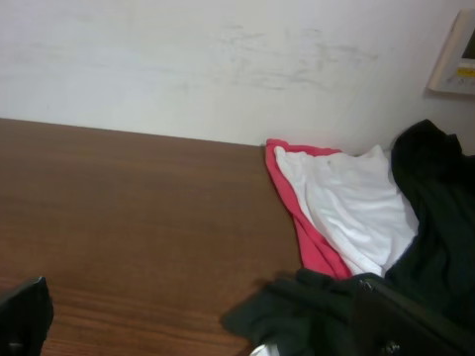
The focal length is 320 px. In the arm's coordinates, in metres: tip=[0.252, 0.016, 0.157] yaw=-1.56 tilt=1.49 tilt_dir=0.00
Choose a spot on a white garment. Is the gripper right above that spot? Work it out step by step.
White garment: pixel (352, 202)
Going straight down, the gripper lands: below the picture
Offset right in the picture ≈ 0.236 m
Offset up in the picture ≈ 0.329 m
Picture right, in the arm's axes = (cos(yaw), sin(yaw)) = (cos(-1.56), sin(-1.56)) = (0.011, -1.000)
Picture up, in the arm's axes = (-sin(yaw), cos(yaw)) = (1.000, 0.011)
Move = offset right · picture right + offset up · picture up = 0.236 · (0.011, -1.000) + 0.329 · (1.000, 0.011) = (0.332, -0.232) m
New position = tip + move = (0.252, 0.016) + (0.332, -0.232) = (0.584, -0.216) m
Length of the move = √(0.332² + (-0.232)²) = 0.405 m
Lined up (within 0.02 m)? 0.405 ≥ 0.02, so no
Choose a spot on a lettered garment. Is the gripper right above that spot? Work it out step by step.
Lettered garment: pixel (460, 227)
Going straight down, the gripper lands: below the picture
Offset right in the picture ≈ 0.334 m
Offset up in the picture ≈ 0.250 m
Picture right, in the arm's axes = (cos(yaw), sin(yaw)) = (cos(-1.56), sin(-1.56)) = (0.011, -1.000)
Picture up, in the arm's axes = (-sin(yaw), cos(yaw)) = (1.000, 0.011)
Move = offset right · picture right + offset up · picture up = 0.334 · (0.011, -1.000) + 0.250 · (1.000, 0.011) = (0.254, -0.331) m
New position = tip + move = (0.252, 0.016) + (0.254, -0.331) = (0.506, -0.315) m
Length of the move = √(0.254² + (-0.331)²) = 0.417 m
Lined up (within 0.02 m)? 0.417 ≥ 0.02, so no
